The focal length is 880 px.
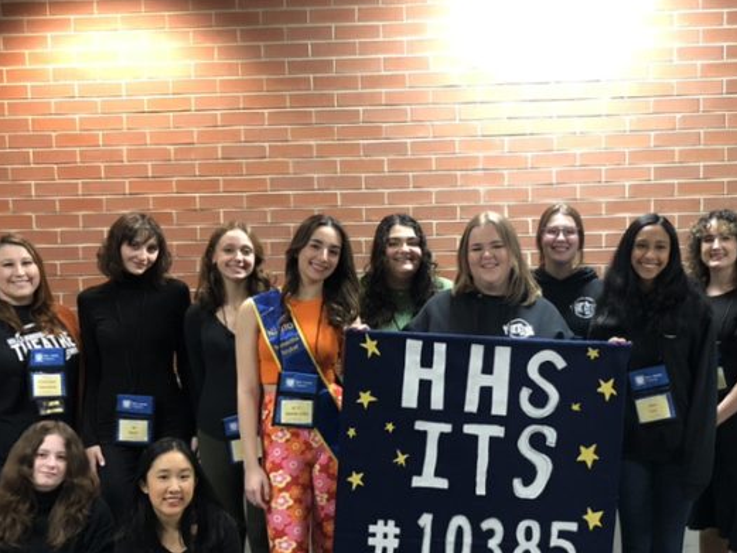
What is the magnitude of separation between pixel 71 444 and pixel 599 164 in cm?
255

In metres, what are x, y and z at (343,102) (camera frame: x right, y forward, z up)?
(-0.11, 4.28, 0.81)

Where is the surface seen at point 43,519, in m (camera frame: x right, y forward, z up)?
(-1.07, 3.02, -0.81)

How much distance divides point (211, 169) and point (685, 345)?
2430mm

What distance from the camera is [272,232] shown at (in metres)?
4.31

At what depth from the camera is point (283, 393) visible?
119 inches

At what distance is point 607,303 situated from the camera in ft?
9.88

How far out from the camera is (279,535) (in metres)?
3.00

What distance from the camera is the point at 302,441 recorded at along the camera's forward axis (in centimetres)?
302

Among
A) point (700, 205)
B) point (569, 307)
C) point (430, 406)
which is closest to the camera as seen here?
point (430, 406)

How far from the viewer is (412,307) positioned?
11.1 ft

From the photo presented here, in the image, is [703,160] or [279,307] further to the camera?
[703,160]

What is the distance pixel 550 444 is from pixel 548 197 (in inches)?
66.1

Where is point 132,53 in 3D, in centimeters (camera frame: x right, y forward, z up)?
(-109, 441, 104)

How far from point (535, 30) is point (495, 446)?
2.21 m

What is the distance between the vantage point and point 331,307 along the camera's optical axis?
310 centimetres

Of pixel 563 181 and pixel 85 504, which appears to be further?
pixel 563 181

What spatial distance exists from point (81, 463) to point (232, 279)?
0.85 m

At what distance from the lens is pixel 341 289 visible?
123 inches

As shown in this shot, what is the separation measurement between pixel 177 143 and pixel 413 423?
217 cm

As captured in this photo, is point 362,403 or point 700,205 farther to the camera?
point 700,205

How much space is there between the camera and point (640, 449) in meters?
2.91

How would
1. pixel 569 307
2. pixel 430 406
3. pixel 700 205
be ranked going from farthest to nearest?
pixel 700 205 > pixel 569 307 > pixel 430 406
